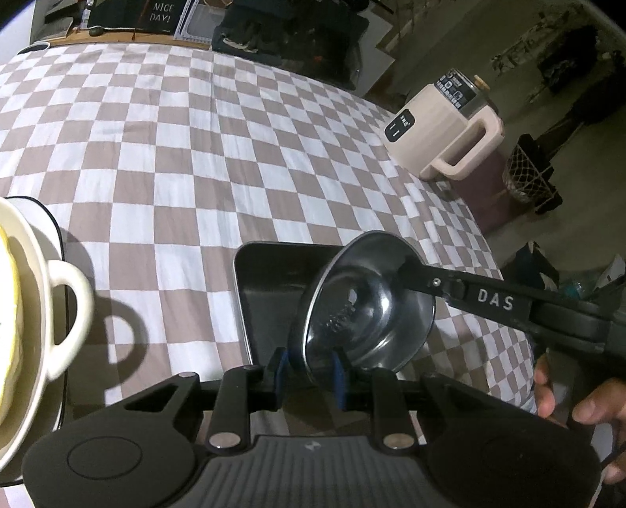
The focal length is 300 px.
How far from the camera would you say the surface at (431, 399) is?
1: 12.7 centimeters
2: 7.5 centimeters
Answer: 2
How far is the surface at (410, 352) located from the surface at (550, 277)?
1: 361.9 centimeters
2: 644.8 centimeters
3: 203.1 centimeters
Answer: 3
If I'm looking through this camera, how far away is the surface at (410, 352)?
1: 36.5 centimeters
2: 19.3 centimeters
Answer: 2
